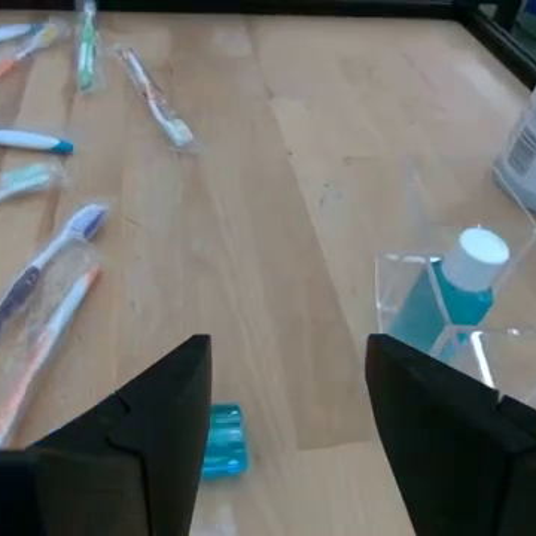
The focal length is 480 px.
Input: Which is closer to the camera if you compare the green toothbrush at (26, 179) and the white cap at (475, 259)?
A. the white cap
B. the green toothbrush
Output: A. the white cap
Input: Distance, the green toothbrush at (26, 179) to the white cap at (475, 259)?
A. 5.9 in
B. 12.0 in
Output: B. 12.0 in
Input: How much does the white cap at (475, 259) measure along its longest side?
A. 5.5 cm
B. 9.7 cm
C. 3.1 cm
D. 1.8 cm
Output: C. 3.1 cm
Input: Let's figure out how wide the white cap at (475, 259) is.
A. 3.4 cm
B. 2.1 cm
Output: B. 2.1 cm
